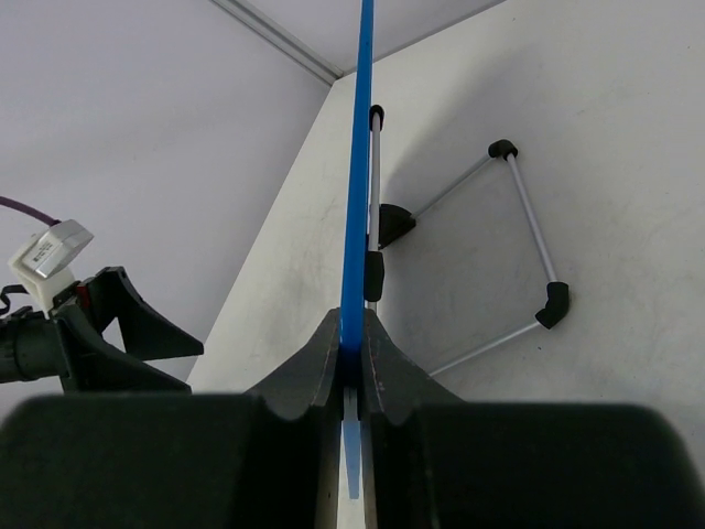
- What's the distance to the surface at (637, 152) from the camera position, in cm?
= 23.1
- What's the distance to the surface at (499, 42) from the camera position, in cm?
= 39.0
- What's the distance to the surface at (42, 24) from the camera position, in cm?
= 63.5
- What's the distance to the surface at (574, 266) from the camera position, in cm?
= 23.3
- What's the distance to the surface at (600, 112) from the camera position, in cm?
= 26.2
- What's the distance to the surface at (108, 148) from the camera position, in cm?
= 70.2
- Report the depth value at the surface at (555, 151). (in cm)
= 27.8
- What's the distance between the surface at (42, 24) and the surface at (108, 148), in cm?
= 18.7
